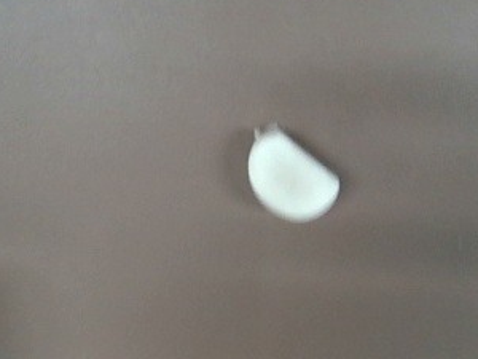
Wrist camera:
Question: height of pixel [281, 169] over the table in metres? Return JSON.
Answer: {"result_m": 0.034}

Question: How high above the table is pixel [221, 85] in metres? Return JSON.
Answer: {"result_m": 0.000}

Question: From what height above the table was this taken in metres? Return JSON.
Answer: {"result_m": 0.418}

